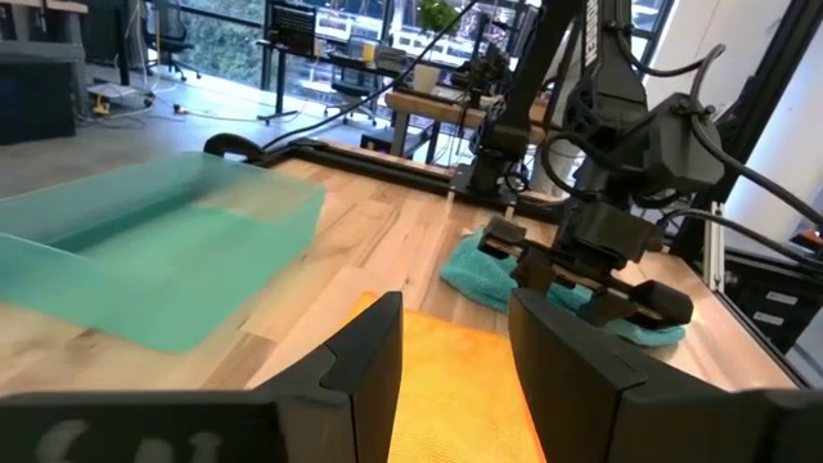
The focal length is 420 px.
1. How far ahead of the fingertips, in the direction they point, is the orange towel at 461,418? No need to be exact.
0.14 metres
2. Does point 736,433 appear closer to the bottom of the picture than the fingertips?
Yes
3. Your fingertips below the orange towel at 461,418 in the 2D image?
No
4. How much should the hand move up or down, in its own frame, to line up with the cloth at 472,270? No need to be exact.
Down: 0.14 metres
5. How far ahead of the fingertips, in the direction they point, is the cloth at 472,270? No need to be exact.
0.34 metres
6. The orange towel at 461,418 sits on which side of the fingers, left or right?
Right
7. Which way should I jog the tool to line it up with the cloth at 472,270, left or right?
Right
